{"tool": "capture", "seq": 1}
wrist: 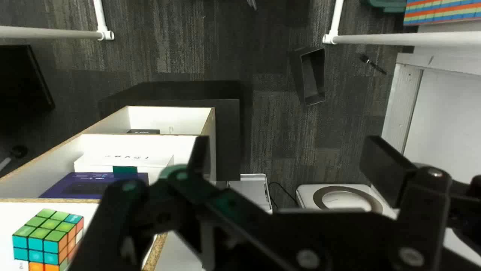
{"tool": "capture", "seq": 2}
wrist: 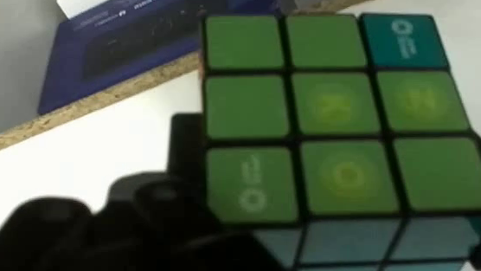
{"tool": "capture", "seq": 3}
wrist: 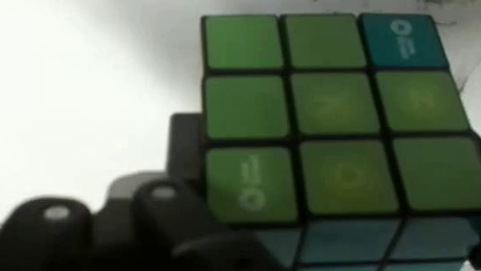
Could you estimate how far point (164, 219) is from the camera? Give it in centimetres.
11.2
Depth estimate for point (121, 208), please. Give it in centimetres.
12.7
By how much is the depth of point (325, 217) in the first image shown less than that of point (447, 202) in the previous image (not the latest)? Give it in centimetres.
4.3
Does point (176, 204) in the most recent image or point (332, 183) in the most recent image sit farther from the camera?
point (332, 183) in the most recent image
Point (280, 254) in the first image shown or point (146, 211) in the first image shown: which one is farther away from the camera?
point (146, 211) in the first image shown
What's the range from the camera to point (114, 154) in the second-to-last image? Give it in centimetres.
27.2
